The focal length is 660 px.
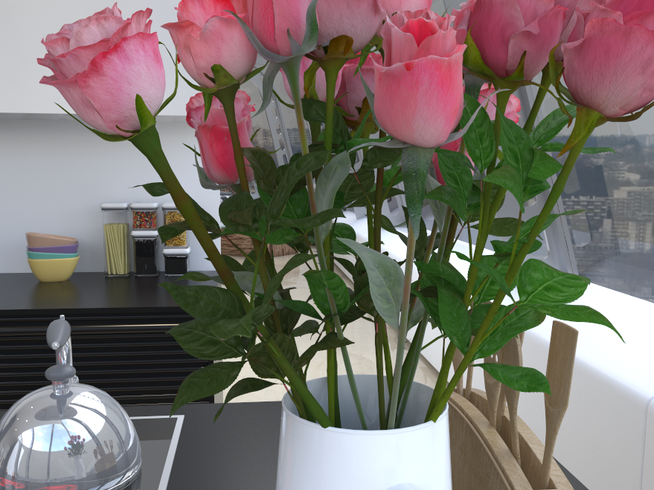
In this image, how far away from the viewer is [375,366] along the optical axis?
4439 mm

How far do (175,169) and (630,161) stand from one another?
192 cm

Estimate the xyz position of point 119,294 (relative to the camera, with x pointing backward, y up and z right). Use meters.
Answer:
(-2.40, -0.18, -0.76)

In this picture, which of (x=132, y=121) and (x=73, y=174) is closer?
(x=132, y=121)

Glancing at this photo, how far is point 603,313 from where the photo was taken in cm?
275

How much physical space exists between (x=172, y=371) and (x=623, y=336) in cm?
166

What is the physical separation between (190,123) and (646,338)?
89.4 inches

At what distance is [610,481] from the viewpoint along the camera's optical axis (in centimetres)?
218

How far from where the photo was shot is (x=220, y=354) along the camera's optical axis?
418 millimetres

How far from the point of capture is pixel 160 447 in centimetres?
107

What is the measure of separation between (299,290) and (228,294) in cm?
697

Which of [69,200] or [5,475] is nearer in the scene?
[5,475]

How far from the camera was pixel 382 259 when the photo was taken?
0.37 meters

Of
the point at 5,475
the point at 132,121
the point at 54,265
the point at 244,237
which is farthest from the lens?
the point at 244,237

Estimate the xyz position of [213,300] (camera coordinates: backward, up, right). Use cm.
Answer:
(-35, -3, -6)

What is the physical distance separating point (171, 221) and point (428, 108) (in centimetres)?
262

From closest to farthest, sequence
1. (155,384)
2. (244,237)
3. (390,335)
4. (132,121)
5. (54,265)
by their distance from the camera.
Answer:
(132,121), (155,384), (54,265), (390,335), (244,237)

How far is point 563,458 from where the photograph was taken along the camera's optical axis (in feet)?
8.20

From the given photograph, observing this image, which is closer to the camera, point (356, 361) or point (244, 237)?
point (356, 361)

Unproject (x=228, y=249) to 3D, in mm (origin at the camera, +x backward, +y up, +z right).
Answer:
(-10347, -71, -1540)

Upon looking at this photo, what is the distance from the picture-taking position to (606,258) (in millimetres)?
3072

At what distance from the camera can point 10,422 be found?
91cm

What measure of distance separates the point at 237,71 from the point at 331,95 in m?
0.06
